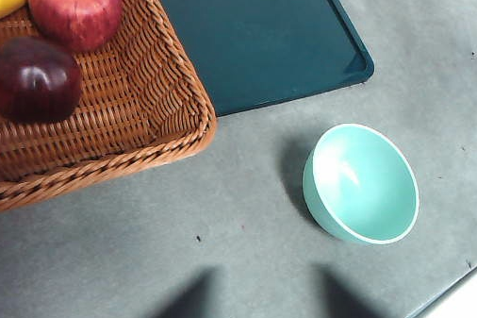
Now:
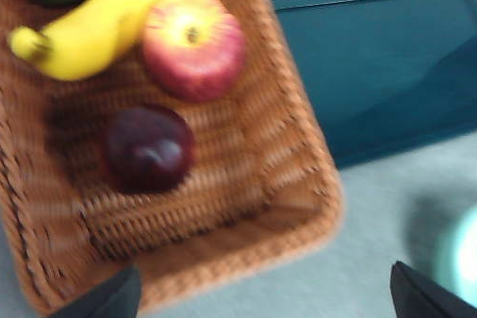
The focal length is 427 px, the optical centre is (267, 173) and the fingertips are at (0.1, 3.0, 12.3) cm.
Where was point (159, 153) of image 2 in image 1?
[47, 73]
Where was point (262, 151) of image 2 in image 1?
[144, 91]
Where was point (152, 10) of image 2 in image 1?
out of view
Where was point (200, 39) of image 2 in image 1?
out of view
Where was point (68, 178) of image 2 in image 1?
out of view
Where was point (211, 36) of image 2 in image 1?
out of view
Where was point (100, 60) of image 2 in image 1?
out of view
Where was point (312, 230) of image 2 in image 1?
[188, 138]
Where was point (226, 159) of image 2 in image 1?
[113, 100]
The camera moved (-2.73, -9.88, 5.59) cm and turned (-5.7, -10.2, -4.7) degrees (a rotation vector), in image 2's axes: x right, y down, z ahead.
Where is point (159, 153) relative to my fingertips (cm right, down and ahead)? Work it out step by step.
In image 1: (47, 73)
Lens distortion: small
Corrected for the turn = (47, 73) rotated by (5.7, 10.2, 4.7) degrees = (141, 22)
Shift in y = 22 − 153 = -131 px
Pixels from centre = 22 − 173 = -151 px
Depth = (focal length × move down − pixels from centre × move ahead) ÷ shift = (427 × (-9.88) − (-151) × 5.59) ÷ (-131) = (-4218.76 − (-844.09)) ÷ (-131) = -3374.67 ÷ (-131) = 25.8 cm
Right of the camera = (x − centre x) × depth ÷ focal length = (159 − 267) × 25.8 ÷ 427 = -6.5 cm
Down from the camera = (y − centre y) × depth ÷ focal length = (153 − 173) × 25.8 ÷ 427 = -1.2 cm
Offset = (right, down, depth) − fingertips = (-6.5, -1.2, 25.8) − (0.1, 3.0, 12.3) = (-6.6, -4.2, 13.5) cm
If I closed now, would that point be between the fingertips? no
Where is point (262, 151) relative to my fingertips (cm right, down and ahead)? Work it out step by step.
In image 1: (144, 91)
Lens distortion: small
Corrected for the turn = (144, 91) rotated by (5.7, 10.2, 4.7) degrees = (230, 43)
Shift in y = 43 − 151 = -108 px
Pixels from centre = 43 − 173 = -130 px
Depth = (focal length × move down − pixels from centre × move ahead) ÷ shift = (427 × (-9.88) − (-130) × 5.59) ÷ (-108) = (-4218.76 − (-726.7)) ÷ (-108) = -3492.06 ÷ (-108) = 32.3 cm
Right of the camera = (x − centre x) × depth ÷ focal length = (262 − 267) × 32.3 ÷ 427 = -0.4 cm
Down from the camera = (y − centre y) × depth ÷ focal length = (151 − 173) × 32.3 ÷ 427 = -1.7 cm
Offset = (right, down, depth) − fingertips = (-0.4, -1.7, 32.3) − (0.1, 3.0, 12.3) = (-0.5, -4.7, 20.0) cm
If I closed now, would that point be between the fingertips? no
